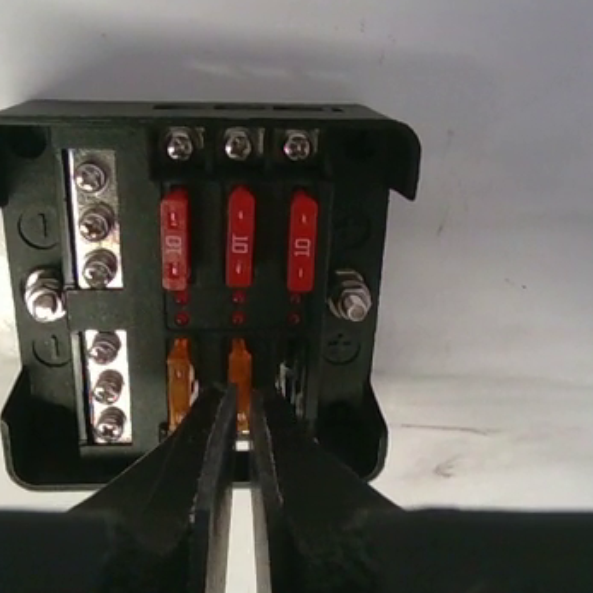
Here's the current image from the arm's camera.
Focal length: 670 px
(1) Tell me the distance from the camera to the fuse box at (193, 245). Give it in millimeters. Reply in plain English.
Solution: 140 millimeters, roughly.
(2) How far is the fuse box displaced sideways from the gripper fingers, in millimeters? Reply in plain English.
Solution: Roughly 7 millimeters left.
